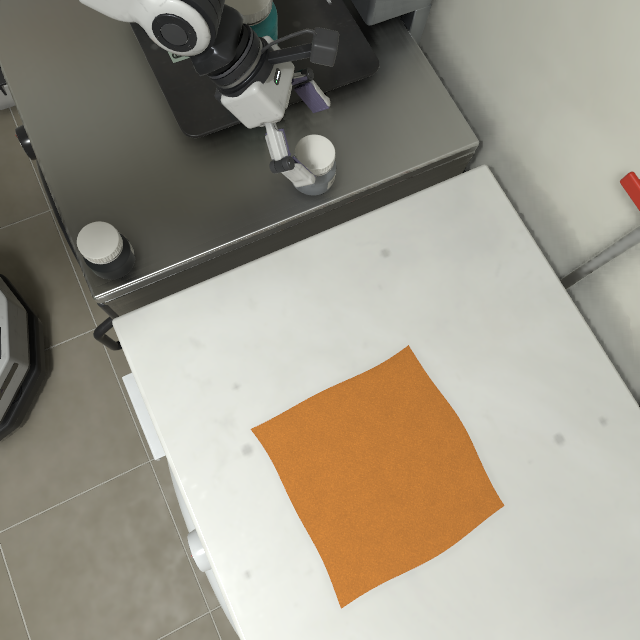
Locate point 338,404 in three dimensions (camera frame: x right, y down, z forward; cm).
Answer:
(2.2, 10.2, 63.4)

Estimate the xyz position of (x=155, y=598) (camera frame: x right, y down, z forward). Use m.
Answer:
(-0.410, 0.695, 1.314)

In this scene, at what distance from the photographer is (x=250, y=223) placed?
0.693 m

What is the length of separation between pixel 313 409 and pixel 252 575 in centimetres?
19.2

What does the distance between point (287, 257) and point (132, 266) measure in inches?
7.65

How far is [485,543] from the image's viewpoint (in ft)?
1.980

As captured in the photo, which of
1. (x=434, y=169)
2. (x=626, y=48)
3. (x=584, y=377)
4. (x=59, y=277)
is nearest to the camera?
(x=626, y=48)

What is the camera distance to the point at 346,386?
0.641 m

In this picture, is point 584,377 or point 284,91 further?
point 584,377

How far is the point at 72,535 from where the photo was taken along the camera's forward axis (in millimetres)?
1340

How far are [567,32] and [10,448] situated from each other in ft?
4.933

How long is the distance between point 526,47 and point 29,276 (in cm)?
141.2

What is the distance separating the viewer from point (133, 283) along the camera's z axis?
25.98 inches

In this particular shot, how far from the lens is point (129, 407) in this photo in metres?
1.440

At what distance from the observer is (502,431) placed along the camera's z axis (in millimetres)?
641

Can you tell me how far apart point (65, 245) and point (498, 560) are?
143.7 cm

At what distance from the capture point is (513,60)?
68.1 cm

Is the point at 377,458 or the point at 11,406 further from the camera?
the point at 11,406

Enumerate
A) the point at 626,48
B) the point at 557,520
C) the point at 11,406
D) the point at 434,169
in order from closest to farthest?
the point at 626,48 < the point at 557,520 < the point at 434,169 < the point at 11,406

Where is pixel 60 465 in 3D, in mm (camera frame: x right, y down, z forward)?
(-682, 382, 1384)

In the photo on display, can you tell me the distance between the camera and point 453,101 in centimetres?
77.3

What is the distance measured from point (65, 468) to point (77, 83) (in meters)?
1.024

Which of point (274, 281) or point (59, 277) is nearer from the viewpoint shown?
point (274, 281)
